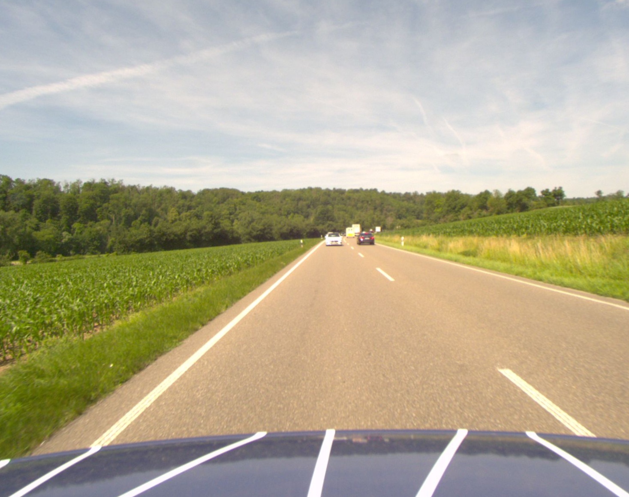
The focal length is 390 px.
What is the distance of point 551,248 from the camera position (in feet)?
52.6

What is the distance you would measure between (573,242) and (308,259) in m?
13.7

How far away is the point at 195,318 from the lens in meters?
7.45

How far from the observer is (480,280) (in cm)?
1233

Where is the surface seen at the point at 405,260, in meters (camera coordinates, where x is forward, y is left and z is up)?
(20.40, -4.87, -0.65)

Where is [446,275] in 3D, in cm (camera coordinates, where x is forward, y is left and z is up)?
(1377, -479, -96)

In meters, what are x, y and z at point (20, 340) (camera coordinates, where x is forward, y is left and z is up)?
(7.58, 5.42, -1.70)

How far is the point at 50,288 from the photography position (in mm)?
17638

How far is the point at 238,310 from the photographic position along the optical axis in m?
8.71

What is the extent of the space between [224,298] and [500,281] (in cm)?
825

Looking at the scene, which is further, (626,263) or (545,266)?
(545,266)

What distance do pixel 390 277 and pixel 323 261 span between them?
834 centimetres

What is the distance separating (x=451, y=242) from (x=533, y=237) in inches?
401

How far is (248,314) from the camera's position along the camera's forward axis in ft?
27.3

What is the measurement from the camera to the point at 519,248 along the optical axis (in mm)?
18744

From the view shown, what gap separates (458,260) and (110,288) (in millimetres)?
14898

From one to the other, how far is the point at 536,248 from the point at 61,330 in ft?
58.3

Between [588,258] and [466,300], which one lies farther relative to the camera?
[588,258]

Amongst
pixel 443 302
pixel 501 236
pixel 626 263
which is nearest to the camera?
pixel 443 302

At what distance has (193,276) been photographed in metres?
18.3

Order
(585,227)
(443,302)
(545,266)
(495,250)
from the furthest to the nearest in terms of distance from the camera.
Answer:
(495,250) > (585,227) > (545,266) > (443,302)

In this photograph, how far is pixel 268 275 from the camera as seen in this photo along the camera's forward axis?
14.5 meters

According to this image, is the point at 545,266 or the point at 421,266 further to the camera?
the point at 421,266
